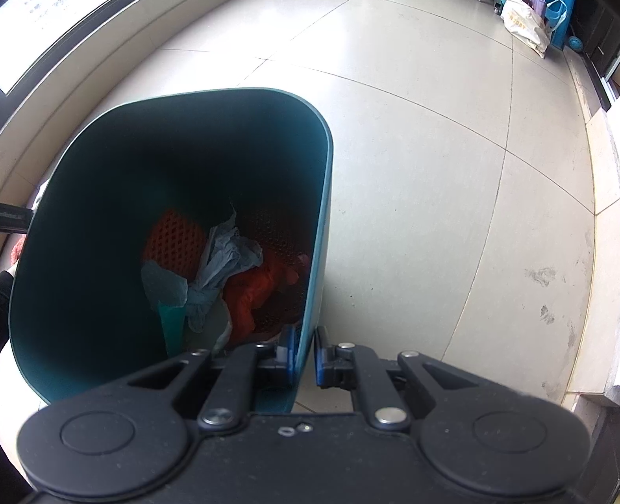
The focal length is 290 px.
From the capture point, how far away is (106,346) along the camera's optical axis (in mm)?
195

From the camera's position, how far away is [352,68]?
540mm

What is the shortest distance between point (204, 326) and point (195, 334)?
1.3 cm

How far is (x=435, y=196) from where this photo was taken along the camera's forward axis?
1.391 ft

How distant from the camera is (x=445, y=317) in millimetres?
361

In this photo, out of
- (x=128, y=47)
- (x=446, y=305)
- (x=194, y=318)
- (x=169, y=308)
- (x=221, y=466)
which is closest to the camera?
(x=221, y=466)

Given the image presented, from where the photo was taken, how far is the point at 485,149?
45.5 centimetres

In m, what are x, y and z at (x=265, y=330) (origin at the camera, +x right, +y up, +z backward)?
(-0.046, -0.081, -0.294)

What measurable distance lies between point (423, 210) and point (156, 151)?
0.36 metres

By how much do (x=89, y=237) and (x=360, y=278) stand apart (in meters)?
0.32

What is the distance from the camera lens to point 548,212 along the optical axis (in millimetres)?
407

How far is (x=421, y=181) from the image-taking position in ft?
1.43

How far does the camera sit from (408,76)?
0.53 m

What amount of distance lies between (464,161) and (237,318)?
0.44 metres

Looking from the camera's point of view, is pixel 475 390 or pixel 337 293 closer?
pixel 475 390

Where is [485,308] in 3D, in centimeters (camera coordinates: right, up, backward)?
(25.2, -7.9, -36.1)

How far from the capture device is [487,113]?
490mm

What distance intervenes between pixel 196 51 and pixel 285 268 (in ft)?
2.30

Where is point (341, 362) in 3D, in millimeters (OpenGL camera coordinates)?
(11, -38, -96)

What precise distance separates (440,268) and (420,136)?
24.3cm

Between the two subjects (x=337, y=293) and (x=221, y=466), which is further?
(x=337, y=293)

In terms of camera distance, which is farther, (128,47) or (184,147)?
(128,47)

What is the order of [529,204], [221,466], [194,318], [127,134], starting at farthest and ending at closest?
[529,204] → [194,318] → [127,134] → [221,466]
